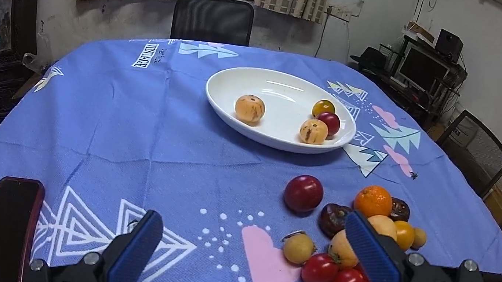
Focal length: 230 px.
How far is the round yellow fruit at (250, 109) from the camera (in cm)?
32.2
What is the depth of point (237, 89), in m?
0.41
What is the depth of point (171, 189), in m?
0.21
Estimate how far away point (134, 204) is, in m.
0.19
